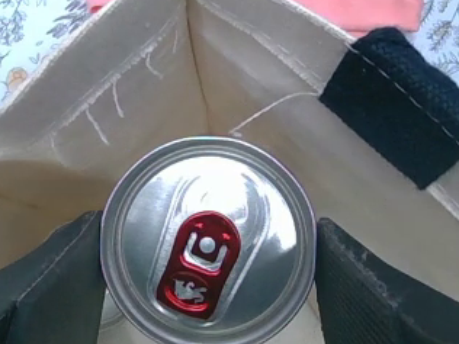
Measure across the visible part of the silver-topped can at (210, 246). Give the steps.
Physical size ≈ 5.0 cm
Edge pixels: (100, 246), (314, 246)
Size in the image = 314 - 100 = 214 px
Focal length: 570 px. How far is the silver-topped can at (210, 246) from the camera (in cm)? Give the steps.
Distance = focal length * physical size / size in the image = 570 * 5.0 / 214 = 13.3 cm
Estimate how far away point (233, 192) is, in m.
0.135
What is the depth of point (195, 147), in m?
0.136
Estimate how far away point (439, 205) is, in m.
0.158
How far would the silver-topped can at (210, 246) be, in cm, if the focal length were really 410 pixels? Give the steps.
Distance = focal length * physical size / size in the image = 410 * 5.0 / 214 = 9.6 cm
